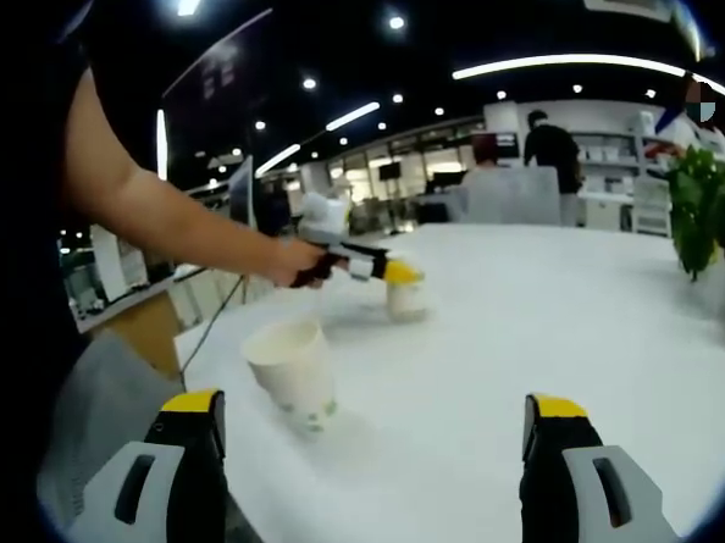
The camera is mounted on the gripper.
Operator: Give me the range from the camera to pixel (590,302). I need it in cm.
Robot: About 31.6 centimeters
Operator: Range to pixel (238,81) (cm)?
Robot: About 52.6 centimeters
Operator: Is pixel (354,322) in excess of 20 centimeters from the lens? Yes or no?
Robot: Yes
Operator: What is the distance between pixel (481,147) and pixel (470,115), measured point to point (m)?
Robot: About 2.827 meters
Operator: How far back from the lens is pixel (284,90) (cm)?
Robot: About 310.2 centimeters
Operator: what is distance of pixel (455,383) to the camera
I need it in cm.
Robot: About 25.6 centimeters
